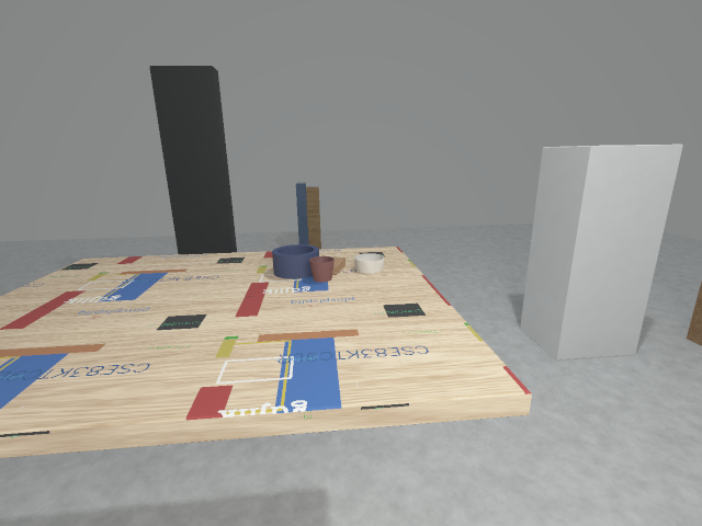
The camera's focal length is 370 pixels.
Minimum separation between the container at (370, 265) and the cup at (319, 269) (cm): 6.0
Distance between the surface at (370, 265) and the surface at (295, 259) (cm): 15.4
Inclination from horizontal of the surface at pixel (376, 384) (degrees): 0
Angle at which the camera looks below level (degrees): 16
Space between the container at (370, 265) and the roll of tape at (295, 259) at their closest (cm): 7.5
